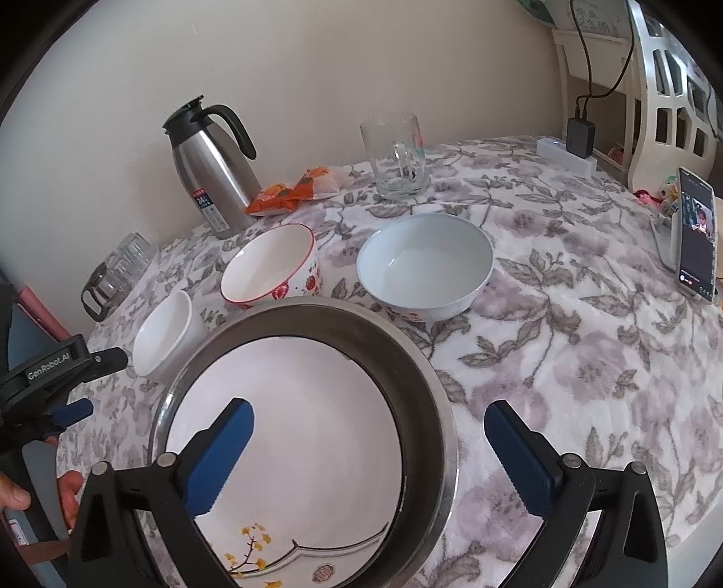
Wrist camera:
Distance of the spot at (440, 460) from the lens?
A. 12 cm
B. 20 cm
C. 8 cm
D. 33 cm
A.
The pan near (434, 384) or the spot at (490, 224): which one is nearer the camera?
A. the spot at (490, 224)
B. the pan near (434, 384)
B.
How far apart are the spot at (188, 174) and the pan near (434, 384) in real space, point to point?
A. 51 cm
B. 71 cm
A.
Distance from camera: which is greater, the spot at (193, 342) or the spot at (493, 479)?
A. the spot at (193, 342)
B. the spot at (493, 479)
A.
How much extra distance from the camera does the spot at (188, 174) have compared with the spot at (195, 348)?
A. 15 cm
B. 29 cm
A.
